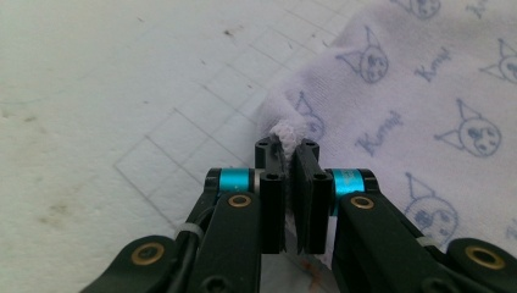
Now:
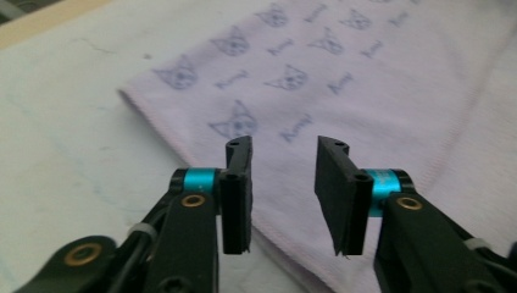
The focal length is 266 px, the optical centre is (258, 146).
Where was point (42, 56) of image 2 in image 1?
out of view
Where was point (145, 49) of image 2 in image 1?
out of view
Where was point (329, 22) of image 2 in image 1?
out of view
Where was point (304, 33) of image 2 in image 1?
out of view
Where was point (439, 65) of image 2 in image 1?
out of view
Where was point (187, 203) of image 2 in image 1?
on the gripper
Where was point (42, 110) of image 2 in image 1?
out of view
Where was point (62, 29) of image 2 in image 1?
out of view
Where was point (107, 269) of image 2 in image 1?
on the gripper
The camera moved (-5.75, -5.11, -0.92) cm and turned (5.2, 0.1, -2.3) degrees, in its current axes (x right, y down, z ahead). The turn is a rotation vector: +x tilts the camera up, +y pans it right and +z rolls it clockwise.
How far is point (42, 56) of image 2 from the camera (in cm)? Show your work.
Same point in image 1: out of view, so can't triangulate
Depth by eye ≈ 21.4 cm
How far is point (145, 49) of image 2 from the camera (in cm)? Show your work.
Same point in image 1: out of view, so can't triangulate
Depth by eye ≈ 22.2 cm
